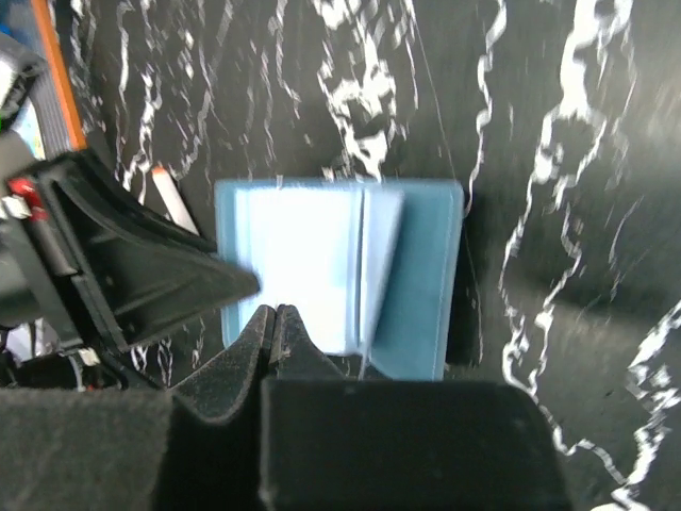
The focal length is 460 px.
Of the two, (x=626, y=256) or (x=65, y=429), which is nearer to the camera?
(x=65, y=429)

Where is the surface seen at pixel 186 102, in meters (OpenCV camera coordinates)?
(-0.119, -0.118, 0.347)

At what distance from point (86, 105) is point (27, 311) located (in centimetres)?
29.5

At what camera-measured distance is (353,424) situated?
32mm

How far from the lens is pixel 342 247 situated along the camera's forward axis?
0.248 meters

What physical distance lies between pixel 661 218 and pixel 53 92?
0.502 m

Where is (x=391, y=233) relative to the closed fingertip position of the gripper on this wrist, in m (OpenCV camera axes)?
(0.046, -0.030, 0.086)

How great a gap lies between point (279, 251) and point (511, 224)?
119 mm

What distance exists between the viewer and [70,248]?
0.685ft

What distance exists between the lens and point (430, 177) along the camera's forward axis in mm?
243

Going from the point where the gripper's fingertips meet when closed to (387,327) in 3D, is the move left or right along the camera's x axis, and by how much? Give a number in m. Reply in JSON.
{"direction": "right", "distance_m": 0.046}

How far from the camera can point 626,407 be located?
207 mm

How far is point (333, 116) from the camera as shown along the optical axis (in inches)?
10.73

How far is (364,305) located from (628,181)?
0.426 feet

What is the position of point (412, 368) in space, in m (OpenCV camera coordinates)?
(0.036, 0.058, 0.239)

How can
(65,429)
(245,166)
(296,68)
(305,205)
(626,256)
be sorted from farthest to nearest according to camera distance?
(245,166), (296,68), (305,205), (626,256), (65,429)

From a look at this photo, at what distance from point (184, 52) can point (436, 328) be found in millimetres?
275

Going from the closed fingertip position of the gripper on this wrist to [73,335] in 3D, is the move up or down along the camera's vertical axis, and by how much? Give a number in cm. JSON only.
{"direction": "down", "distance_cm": 2.1}

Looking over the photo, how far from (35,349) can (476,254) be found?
1.761 ft

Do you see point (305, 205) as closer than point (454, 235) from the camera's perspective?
No

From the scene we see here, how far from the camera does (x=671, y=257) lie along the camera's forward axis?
0.191m

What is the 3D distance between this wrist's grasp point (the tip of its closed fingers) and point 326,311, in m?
0.115

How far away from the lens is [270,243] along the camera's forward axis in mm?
255

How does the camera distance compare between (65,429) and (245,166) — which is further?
(245,166)

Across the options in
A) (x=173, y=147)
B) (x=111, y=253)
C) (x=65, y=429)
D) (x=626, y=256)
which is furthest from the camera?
(x=173, y=147)

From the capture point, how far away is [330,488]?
0.029 m

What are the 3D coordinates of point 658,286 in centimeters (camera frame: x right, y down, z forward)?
(12.7, 1.3, 19.5)
